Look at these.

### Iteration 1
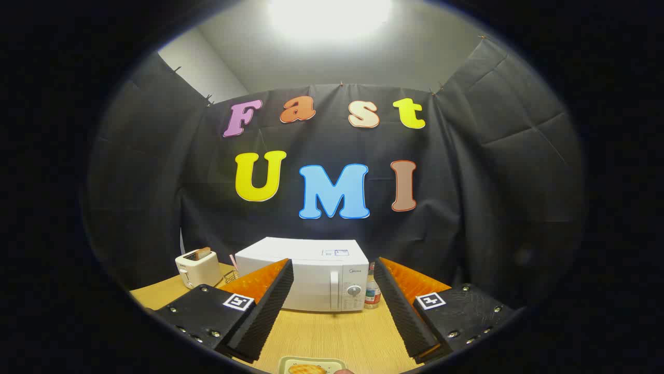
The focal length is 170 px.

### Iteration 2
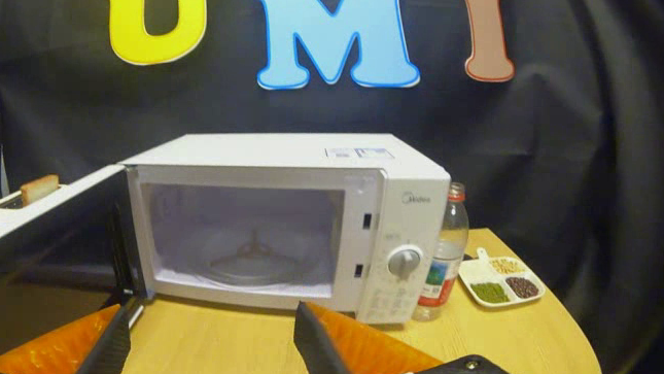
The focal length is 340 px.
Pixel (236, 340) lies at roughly 37.6 cm from the camera.
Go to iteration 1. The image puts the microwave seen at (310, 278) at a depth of 41.0 cm.
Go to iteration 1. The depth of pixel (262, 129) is 91.5 cm.

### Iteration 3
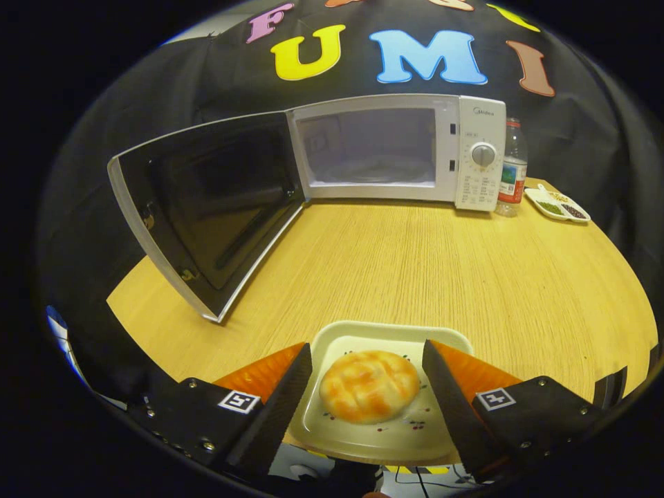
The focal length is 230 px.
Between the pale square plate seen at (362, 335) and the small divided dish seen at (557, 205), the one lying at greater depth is the small divided dish.
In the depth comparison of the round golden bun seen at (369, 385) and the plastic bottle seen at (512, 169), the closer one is the round golden bun.
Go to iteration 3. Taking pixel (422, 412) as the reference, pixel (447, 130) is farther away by 15.6 cm.

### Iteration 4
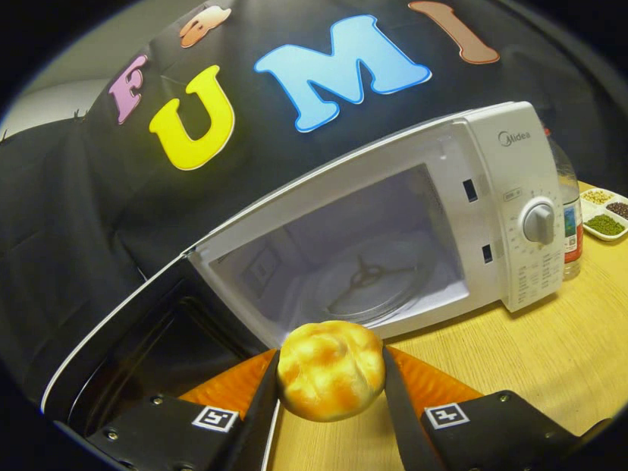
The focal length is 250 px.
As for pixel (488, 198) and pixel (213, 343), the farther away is pixel (213, 343).
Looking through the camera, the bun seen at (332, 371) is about 10.7 cm away.

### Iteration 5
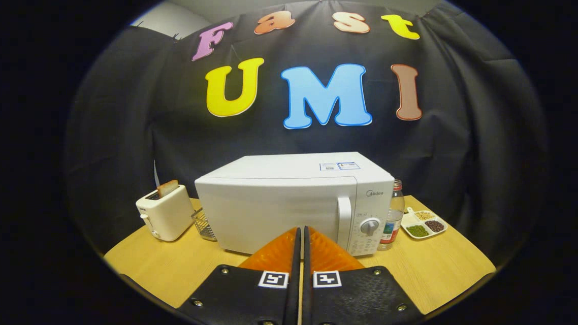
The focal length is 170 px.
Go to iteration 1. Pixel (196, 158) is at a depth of 83.1 cm.
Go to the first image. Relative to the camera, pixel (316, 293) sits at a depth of 41.0 cm.
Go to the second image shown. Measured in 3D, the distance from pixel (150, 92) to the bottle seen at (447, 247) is 72.7 cm.
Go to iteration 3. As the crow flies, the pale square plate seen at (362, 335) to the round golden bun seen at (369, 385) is 8.2 cm.
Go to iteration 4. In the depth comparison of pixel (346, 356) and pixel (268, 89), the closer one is pixel (346, 356).
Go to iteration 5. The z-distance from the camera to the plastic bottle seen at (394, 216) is 28.7 cm.
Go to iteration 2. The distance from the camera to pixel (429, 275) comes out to 42.2 cm.
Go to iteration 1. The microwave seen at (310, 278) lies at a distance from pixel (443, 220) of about 72.4 cm.
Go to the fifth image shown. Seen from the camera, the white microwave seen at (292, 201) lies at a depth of 27.7 cm.
